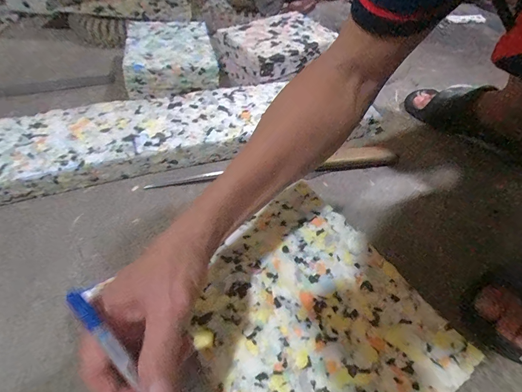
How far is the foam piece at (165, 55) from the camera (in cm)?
63.1
